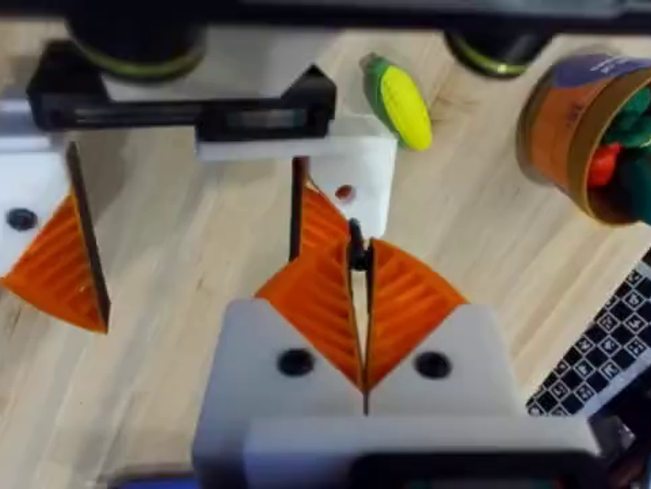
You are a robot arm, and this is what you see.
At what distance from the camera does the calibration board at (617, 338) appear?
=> 1.509 m
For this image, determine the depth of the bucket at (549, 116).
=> 0.417 m
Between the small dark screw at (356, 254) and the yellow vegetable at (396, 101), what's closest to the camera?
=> the small dark screw
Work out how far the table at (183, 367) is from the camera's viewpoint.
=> 0.484 m
